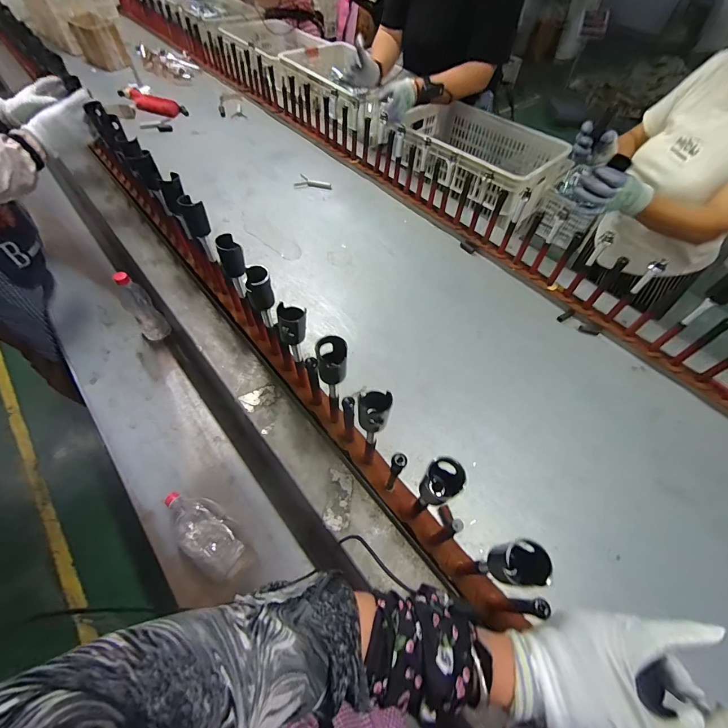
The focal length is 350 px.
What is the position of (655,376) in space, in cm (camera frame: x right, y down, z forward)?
(66.4, 2.9, 79.4)

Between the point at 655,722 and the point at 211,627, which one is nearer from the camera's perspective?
the point at 211,627

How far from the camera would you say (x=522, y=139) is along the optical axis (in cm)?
142.8

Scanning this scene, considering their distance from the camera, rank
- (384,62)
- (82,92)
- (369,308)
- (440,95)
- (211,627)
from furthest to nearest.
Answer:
(384,62)
(440,95)
(82,92)
(369,308)
(211,627)

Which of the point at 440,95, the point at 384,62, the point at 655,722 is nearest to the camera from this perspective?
the point at 655,722

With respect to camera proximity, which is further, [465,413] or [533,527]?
[465,413]

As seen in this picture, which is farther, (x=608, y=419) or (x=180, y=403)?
(x=180, y=403)

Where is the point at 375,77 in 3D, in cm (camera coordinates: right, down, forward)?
(3.9, -102.1, 123.9)

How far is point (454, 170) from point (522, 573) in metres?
0.956

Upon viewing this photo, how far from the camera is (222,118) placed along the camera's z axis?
1.485 meters

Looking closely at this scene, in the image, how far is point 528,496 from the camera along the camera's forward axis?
0.620 m

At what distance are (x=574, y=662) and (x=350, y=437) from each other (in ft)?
1.360

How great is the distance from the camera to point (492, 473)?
25.06 inches

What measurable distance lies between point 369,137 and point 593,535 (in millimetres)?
1257

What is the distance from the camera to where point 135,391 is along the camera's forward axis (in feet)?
3.089

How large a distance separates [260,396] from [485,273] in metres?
0.683

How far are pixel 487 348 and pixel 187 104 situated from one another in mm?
1745

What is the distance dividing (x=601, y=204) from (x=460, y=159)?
37.0 centimetres

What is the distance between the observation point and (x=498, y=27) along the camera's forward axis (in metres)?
1.194

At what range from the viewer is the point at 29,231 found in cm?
104.9

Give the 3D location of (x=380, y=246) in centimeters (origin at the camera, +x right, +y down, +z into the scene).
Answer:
(4.9, -34.4, 101.9)

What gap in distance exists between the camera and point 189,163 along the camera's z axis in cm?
123.4

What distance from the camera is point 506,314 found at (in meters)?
0.883
